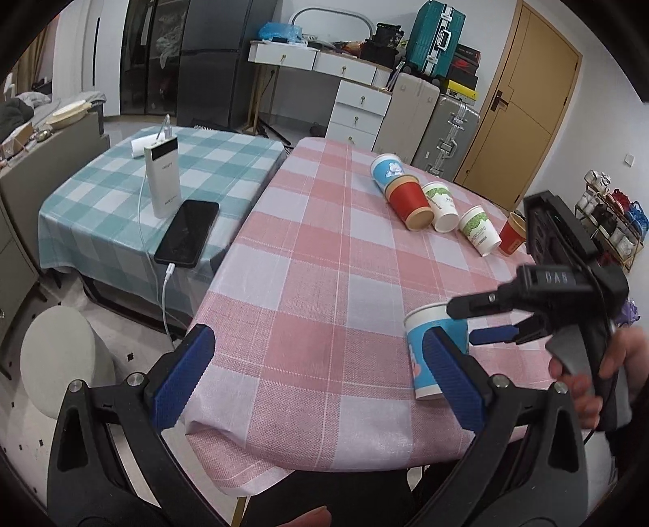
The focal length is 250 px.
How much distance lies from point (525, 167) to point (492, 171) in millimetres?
508

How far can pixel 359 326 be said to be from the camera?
0.273 meters

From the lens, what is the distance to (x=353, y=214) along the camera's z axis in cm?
42.9

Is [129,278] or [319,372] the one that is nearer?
[319,372]

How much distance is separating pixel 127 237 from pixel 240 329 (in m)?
0.350

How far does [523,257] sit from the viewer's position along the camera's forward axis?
0.506m

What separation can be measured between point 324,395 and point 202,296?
0.318 m

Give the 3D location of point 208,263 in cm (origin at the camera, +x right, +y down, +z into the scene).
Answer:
(-18.8, 1.2, 40.0)

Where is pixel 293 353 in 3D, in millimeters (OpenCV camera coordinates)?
(-25, 96, 234)

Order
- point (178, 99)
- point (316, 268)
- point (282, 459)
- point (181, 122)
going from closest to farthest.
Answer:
point (282, 459), point (316, 268), point (178, 99), point (181, 122)

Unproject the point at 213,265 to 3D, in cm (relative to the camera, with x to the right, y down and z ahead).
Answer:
(-18.2, 1.6, 41.1)

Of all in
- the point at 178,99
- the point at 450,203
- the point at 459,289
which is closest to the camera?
the point at 459,289

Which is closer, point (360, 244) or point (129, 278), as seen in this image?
point (360, 244)

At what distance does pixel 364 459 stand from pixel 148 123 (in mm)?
2650

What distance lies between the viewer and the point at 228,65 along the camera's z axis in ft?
4.400

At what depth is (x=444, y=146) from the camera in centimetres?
155.3

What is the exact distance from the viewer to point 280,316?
0.262 metres

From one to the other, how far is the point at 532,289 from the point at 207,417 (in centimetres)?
28.7

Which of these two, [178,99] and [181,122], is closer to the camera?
[178,99]

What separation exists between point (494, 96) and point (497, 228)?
7.150ft

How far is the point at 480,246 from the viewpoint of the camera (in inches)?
16.92

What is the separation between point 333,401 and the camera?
206 millimetres

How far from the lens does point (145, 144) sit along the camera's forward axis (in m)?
0.602
